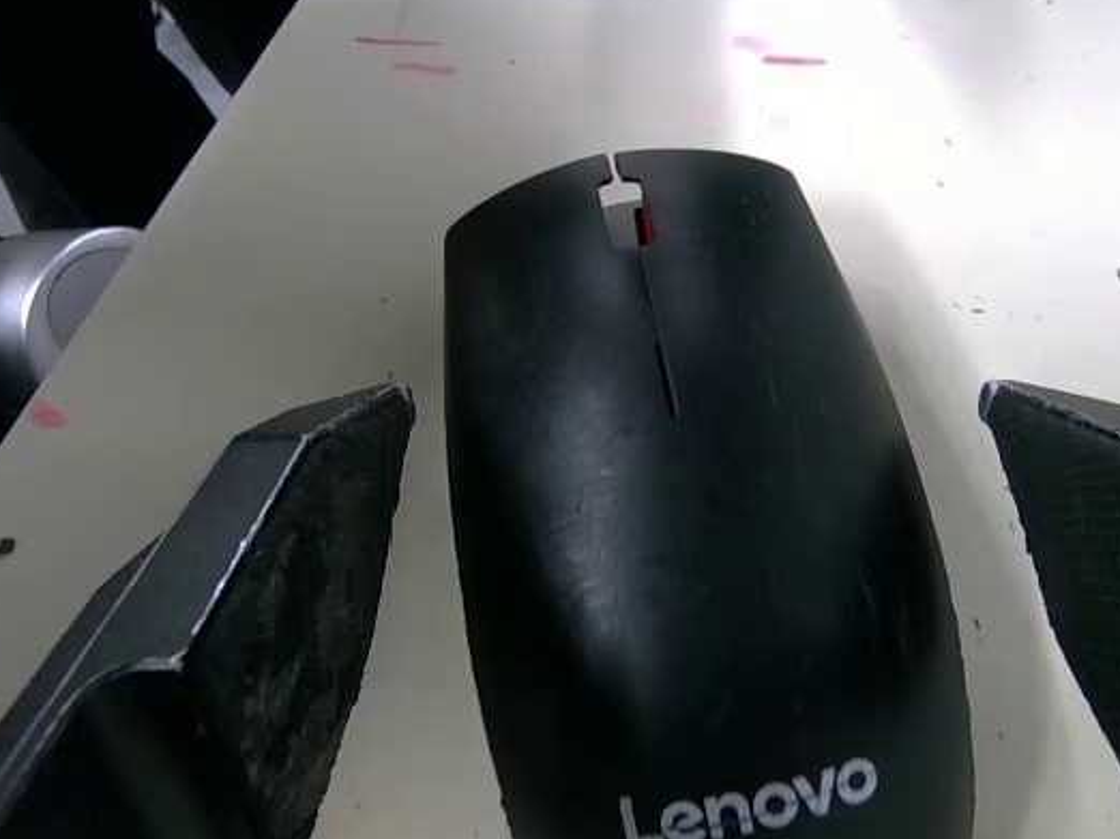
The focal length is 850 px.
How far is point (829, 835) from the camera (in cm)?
8.0
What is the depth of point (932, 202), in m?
0.16
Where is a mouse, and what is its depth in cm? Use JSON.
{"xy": [711, 619], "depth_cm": 8.7}
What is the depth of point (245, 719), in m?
0.06
